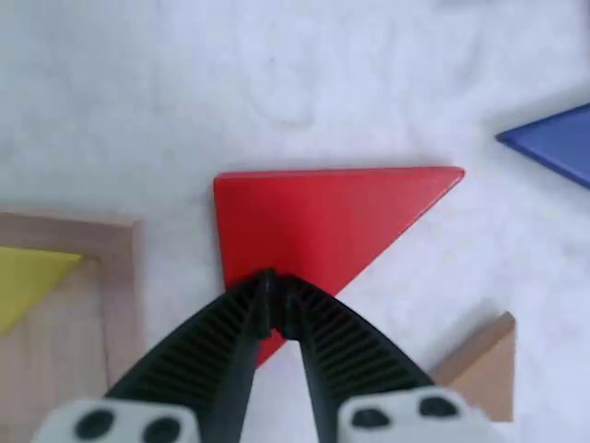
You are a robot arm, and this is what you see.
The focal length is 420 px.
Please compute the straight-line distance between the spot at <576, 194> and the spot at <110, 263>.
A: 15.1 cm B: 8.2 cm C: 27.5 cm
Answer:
A: 15.1 cm
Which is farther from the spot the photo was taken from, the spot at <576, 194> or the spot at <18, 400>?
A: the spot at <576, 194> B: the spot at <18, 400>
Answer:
B: the spot at <18, 400>
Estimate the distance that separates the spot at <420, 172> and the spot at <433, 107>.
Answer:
1.9 cm
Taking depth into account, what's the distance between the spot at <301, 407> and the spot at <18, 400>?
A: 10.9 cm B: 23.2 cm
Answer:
A: 10.9 cm
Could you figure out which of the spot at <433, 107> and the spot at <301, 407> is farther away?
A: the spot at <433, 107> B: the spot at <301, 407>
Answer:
B: the spot at <301, 407>
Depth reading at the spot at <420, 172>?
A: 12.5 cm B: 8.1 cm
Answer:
A: 12.5 cm
